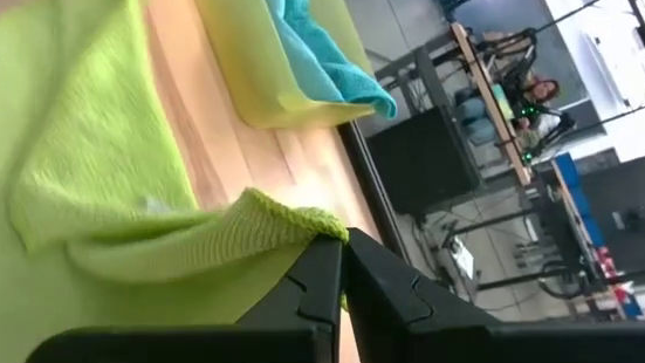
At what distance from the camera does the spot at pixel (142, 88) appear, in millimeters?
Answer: 225
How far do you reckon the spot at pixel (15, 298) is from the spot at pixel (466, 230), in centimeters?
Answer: 320
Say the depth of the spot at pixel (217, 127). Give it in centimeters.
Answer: 30
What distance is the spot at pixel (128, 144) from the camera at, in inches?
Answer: 8
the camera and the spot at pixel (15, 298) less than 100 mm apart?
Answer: no
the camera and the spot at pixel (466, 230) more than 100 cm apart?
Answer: yes
